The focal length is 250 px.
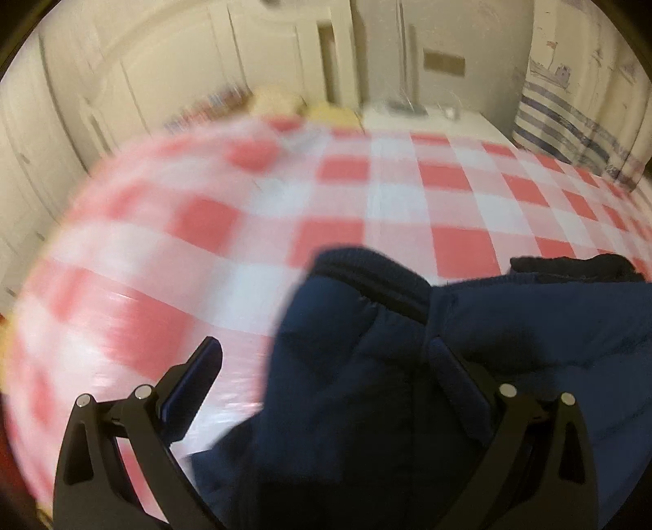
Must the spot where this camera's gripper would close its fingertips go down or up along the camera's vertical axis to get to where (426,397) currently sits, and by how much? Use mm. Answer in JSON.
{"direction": "down", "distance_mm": 23}

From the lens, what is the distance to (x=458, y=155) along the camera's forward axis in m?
0.266

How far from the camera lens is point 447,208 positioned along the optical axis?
0.689 ft

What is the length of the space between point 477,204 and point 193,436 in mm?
299

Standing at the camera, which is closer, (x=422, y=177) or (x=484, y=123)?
(x=422, y=177)

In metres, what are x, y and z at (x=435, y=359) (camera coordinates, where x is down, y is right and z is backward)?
(0.040, 0.048, -0.100)

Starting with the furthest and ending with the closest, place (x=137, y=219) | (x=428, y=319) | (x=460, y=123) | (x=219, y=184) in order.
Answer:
(x=460, y=123) → (x=219, y=184) → (x=137, y=219) → (x=428, y=319)

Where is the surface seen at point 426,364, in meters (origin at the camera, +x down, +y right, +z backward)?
(0.046, 0.048, -0.108)

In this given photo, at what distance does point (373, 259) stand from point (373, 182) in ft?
0.464

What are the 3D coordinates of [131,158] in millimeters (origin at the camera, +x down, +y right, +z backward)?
(-164, -290, -263)

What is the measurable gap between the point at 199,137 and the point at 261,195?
5.54 inches

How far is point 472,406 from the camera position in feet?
0.218

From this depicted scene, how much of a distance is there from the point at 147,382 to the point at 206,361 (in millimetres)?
74

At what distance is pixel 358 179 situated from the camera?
245mm

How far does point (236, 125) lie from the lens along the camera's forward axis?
0.935 ft

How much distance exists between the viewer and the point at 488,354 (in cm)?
10.1

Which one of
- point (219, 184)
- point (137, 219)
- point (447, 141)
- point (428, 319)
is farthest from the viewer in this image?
point (447, 141)

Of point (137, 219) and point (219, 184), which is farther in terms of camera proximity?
point (219, 184)

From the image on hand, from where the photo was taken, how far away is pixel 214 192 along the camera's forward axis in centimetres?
21.4

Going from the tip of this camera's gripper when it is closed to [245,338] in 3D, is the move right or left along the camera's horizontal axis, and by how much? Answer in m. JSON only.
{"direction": "left", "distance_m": 0.052}

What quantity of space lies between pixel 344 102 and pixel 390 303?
923 mm

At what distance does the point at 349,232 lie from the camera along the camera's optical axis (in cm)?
20.2

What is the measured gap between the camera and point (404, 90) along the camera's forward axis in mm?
742

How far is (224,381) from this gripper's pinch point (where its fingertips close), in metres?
0.071

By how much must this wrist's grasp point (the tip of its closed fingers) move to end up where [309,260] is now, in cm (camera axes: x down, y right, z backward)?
(-4.1, -1.2, -5.7)

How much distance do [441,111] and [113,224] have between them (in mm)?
978

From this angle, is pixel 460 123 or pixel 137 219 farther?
pixel 460 123
